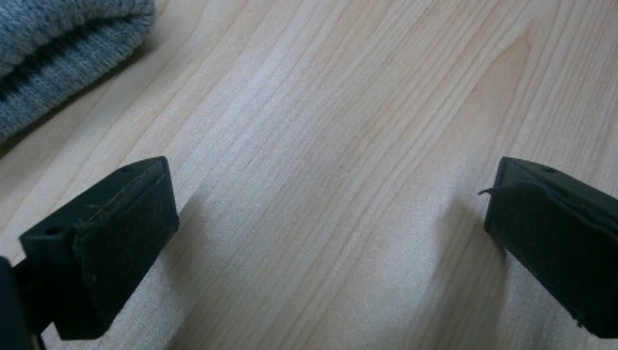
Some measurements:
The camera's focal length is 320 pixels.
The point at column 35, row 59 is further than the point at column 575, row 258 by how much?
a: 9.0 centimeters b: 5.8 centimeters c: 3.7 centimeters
c

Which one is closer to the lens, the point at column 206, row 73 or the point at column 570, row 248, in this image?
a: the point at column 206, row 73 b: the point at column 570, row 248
b

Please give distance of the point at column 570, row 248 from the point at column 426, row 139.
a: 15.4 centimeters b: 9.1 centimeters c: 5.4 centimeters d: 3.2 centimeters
c

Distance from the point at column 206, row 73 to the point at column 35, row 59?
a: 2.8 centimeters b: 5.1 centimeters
b

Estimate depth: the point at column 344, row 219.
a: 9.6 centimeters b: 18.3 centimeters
a

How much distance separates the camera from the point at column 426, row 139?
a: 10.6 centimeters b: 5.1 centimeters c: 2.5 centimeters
a

